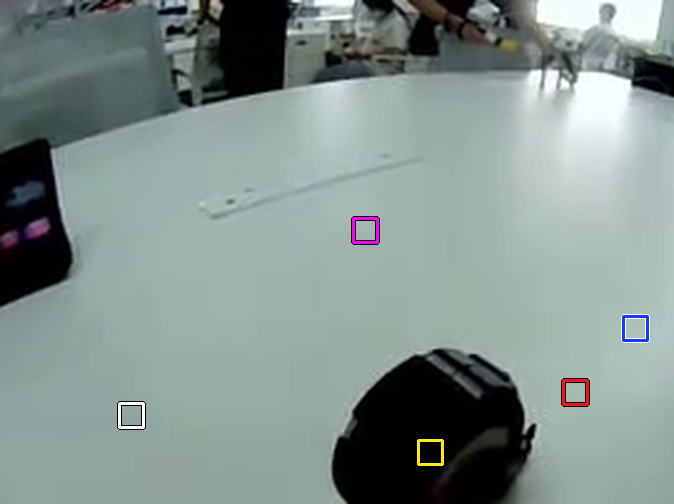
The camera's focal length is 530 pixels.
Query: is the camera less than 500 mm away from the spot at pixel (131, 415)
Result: Yes.
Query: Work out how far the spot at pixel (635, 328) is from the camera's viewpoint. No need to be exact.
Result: About 363 mm.
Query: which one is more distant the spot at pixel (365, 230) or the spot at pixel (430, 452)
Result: The spot at pixel (365, 230).
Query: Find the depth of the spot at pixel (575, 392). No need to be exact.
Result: About 305 mm.
